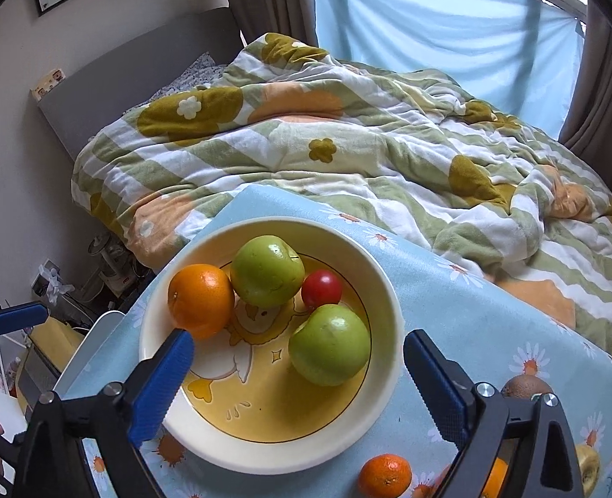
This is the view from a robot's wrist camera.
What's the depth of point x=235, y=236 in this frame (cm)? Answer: 23.2 cm.
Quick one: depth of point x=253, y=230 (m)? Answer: 0.233 m.
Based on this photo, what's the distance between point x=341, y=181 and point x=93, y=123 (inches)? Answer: 39.1 in.
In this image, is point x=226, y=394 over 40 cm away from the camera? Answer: Nope.
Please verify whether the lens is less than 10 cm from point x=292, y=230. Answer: Nope.
